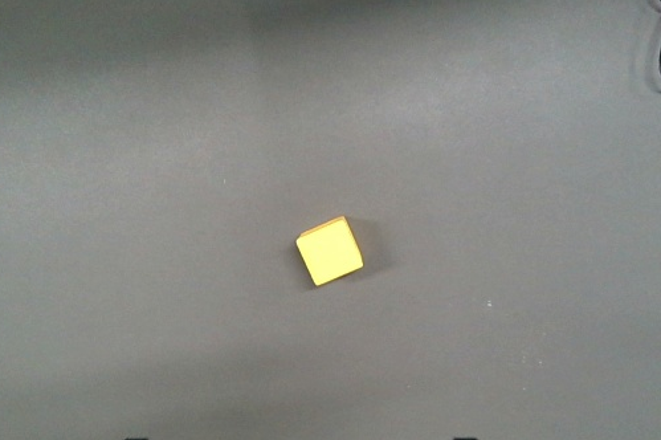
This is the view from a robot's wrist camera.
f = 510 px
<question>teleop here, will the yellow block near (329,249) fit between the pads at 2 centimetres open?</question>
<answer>Nope</answer>
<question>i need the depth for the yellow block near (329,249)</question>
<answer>49.6 centimetres</answer>
